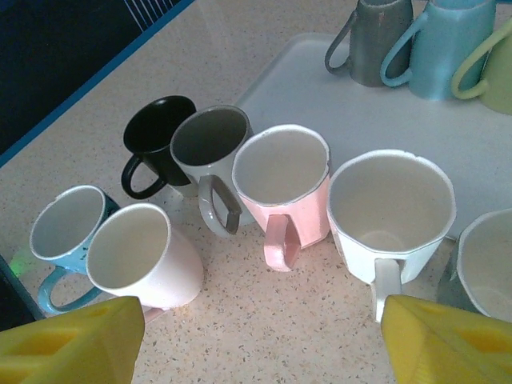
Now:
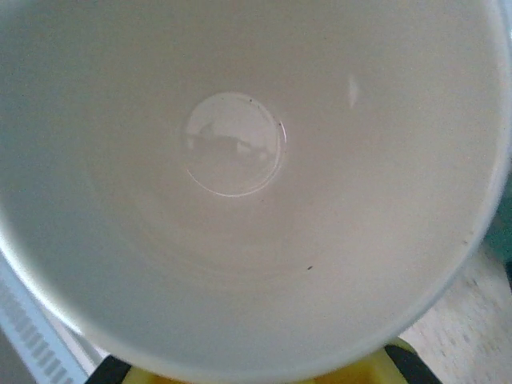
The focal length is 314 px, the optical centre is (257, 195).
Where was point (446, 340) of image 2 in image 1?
out of view
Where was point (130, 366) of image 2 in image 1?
on the gripper
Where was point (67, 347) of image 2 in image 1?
out of view
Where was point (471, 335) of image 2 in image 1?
out of view
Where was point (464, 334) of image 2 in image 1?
out of view
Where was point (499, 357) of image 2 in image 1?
out of view
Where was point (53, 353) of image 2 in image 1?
out of view
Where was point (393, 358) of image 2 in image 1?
on the gripper
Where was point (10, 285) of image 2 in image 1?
out of view
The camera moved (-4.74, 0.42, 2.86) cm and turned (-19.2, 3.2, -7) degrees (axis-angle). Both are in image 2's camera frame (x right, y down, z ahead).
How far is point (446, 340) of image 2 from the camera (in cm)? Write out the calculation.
Match in image 1: out of view, so can't triangulate
Depth by eye ≈ 24.2 cm
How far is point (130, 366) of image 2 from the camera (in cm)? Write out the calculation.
Match in image 1: it moves with the camera, so can't triangulate
Depth by eye ≈ 5.6 cm
